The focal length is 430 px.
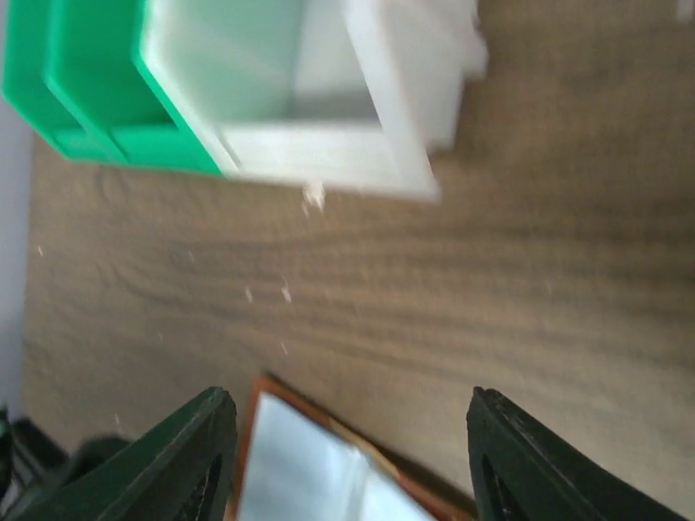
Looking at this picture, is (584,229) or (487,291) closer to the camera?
(584,229)

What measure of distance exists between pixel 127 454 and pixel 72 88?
10.52 inches

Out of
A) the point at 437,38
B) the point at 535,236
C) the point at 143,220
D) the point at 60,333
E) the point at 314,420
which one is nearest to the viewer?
the point at 437,38

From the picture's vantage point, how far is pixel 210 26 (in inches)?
7.31

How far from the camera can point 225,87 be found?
19.7cm

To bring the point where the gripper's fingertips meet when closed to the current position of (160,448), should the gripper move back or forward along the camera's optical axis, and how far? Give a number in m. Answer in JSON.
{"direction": "back", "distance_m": 0.031}

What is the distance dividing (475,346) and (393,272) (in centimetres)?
4.8

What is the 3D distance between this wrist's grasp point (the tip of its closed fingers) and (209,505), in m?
0.034

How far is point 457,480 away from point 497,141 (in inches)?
5.40

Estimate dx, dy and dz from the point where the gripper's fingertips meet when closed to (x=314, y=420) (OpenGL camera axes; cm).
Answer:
(-1.7, -4.7, -11.9)

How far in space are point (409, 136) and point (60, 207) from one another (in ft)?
1.557

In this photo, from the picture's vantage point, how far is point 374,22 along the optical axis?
0.345 ft

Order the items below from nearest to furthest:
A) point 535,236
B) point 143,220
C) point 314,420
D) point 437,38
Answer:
point 437,38, point 535,236, point 314,420, point 143,220

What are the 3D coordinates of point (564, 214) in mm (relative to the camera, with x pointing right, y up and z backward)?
(78, 16, -149)

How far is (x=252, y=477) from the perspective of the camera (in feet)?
0.773

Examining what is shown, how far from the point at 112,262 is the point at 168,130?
0.201 meters

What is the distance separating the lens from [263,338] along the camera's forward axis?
0.248 metres

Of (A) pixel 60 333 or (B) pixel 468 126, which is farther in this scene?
(A) pixel 60 333

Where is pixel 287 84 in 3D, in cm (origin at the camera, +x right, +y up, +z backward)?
(-3.1, 9.3, -22.3)

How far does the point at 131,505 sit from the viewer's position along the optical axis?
5.4 cm

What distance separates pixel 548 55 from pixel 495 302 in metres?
0.093

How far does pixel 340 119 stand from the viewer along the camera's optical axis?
210mm

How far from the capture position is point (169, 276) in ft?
1.034

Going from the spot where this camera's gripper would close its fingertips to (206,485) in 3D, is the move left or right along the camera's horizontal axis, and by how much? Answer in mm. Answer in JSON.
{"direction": "left", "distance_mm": 29}

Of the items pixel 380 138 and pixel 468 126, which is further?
pixel 468 126

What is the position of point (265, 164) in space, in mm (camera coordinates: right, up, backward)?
(-37, 44, -196)

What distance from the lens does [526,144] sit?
0.158 m
